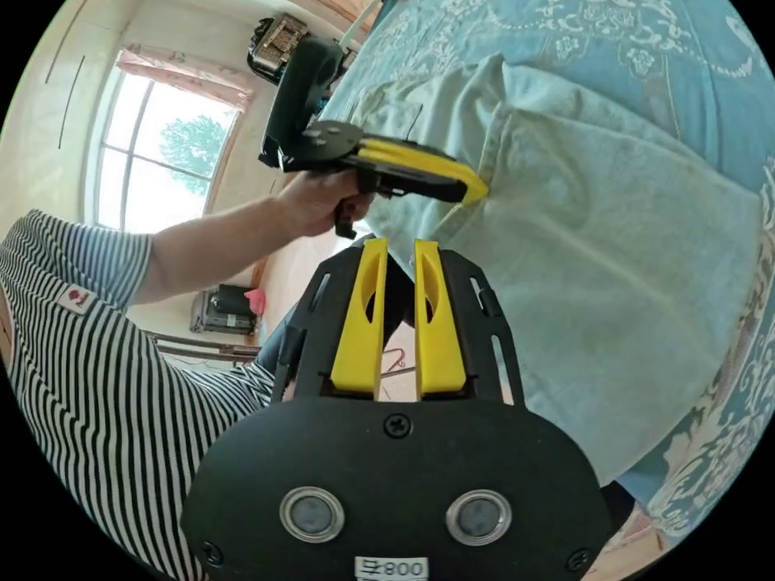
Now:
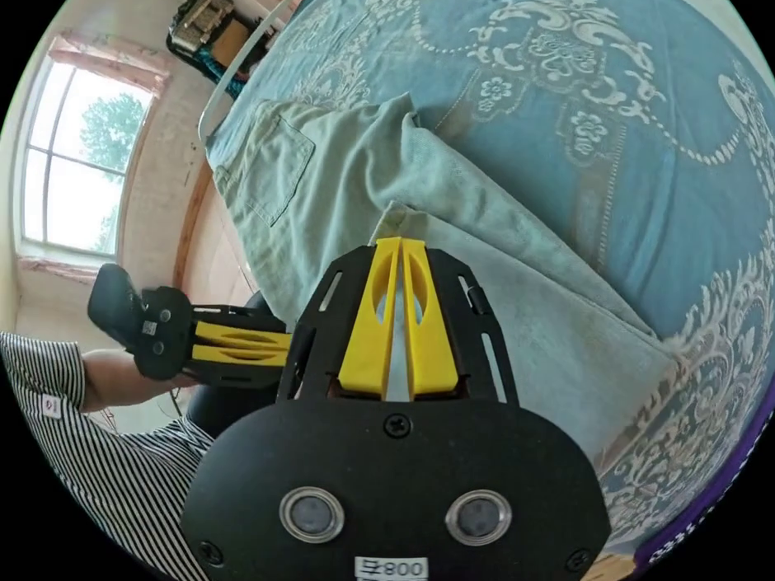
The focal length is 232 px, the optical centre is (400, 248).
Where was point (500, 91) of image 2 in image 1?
[570, 45]
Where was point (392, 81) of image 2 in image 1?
[482, 53]
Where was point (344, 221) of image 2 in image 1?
[460, 140]
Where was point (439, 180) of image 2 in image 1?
[542, 92]
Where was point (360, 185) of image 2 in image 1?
[472, 113]
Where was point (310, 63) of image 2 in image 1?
[401, 57]
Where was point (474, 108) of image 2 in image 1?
[554, 57]
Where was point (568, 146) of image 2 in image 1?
[630, 70]
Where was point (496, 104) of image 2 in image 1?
[570, 53]
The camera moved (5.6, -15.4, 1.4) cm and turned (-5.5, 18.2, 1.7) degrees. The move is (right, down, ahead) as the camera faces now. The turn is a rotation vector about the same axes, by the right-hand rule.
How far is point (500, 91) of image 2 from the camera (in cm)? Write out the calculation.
In image 1: (570, 45)
Lens distortion: too large to triangulate
Estimated depth ≈ 25.2 cm
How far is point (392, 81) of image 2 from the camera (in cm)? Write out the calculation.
In image 1: (482, 53)
Lens distortion: too large to triangulate
Estimated depth ≈ 34.2 cm
